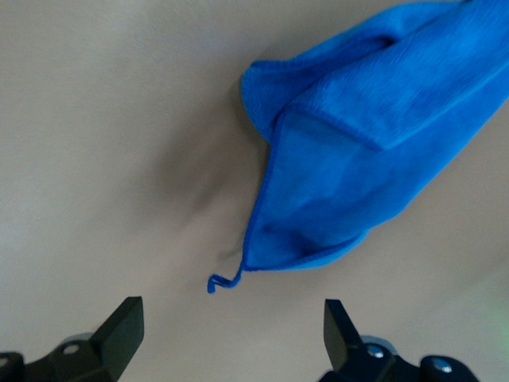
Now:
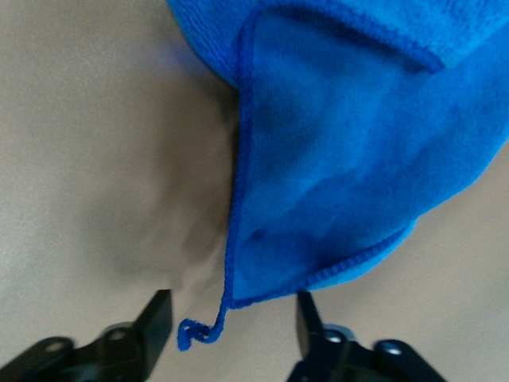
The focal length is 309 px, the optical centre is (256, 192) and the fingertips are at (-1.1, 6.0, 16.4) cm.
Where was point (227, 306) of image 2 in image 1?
[243, 269]
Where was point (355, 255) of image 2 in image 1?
[324, 250]
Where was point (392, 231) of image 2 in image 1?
[348, 237]
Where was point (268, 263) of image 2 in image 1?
[270, 248]
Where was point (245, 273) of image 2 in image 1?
[255, 252]
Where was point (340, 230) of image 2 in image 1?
[318, 232]
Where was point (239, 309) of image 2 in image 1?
[249, 272]
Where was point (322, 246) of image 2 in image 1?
[305, 242]
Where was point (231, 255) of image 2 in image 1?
[247, 240]
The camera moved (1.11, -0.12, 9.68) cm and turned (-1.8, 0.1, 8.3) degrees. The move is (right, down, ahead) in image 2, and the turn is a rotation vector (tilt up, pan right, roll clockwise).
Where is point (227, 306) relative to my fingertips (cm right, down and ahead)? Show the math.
Same point in image 1: (243, 269)
Lens distortion: small
With the camera's turn undone = (243, 269) rotated by (1.8, -0.1, -8.3) degrees = (253, 260)
Disparity in y = 260 - 306 = -46 px
Pixels from centre = 260 - 192 = 68 px
Depth = (focal length * move down - pixels from centre * move ahead) / disparity = (309 * (-0.12) - 68 * 9.68) / (-46) = (-37.08 - 658.24) / (-46) = -695.32 / (-46) = 15.1 cm
Right of the camera = (x - centre x) * depth / focal length = (227 - 256) * 15.1 / 309 = -1.4 cm
Down from the camera = (y - centre y) * depth / focal length = (306 - 192) * 15.1 / 309 = 5.6 cm
Offset = (right, down, depth) - fingertips = (-1.4, 5.6, 15.1) - (-1.1, 6.0, 16.4) = (-0.3, -0.4, -1.3) cm
Between the fingers? yes
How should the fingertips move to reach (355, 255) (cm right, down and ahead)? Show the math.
Same point in image 1: (324, 250)
Lens distortion: small
With the camera's turn undone = (324, 250) rotated by (1.8, -0.1, -8.3) degrees = (330, 230)
Disparity in x = 330 - 355 = -25 px
Pixels from centre = 330 - 256 = 74 px
Depth = (focal length * move right - pixels from centre * move ahead) / disparity = (309 * 1.11 - 74 * 9.68) / (-25) = (342.99 - 716.32) / (-25) = -373.33 / (-25) = 14.9 cm
Right of the camera = (x - centre x) * depth / focal length = (355 - 256) * 14.9 / 309 = 4.8 cm
Down from the camera = (y - centre y) * depth / focal length = (255 - 192) * 14.9 / 309 = 3.0 cm
Offset = (right, down, depth) - fingertips = (4.8, 3.0, 14.9) - (-1.1, 6.0, 16.4) = (5.9, -3.0, -1.5) cm
Between the fingers? no
